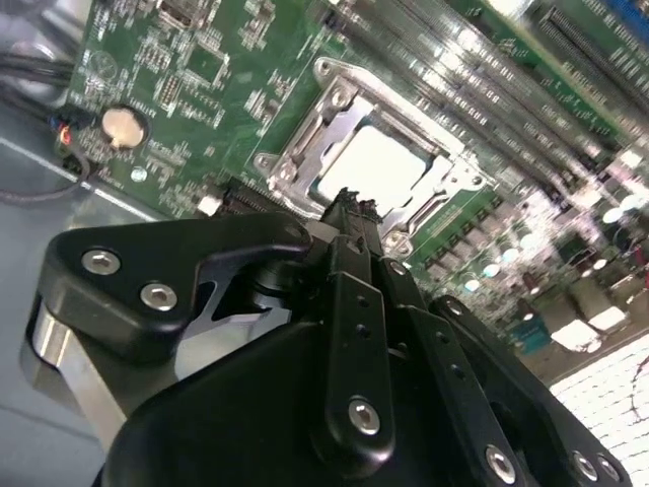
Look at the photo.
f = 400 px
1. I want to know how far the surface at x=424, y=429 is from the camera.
73mm.
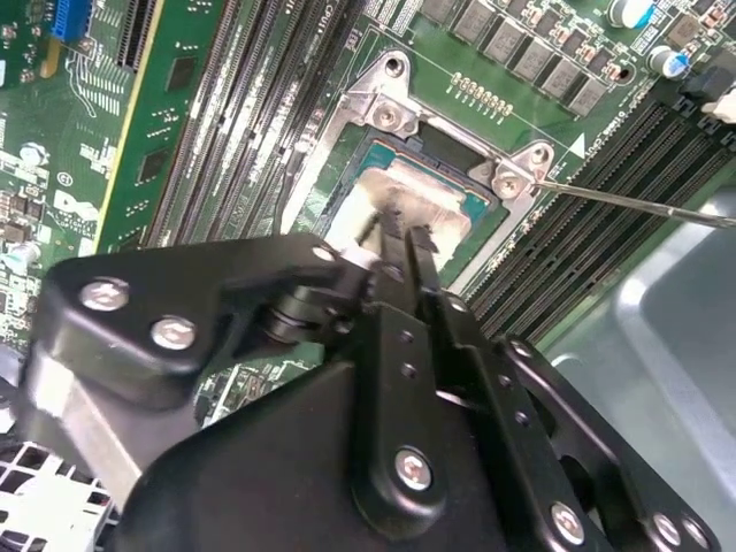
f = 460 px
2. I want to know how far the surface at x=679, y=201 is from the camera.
157mm.
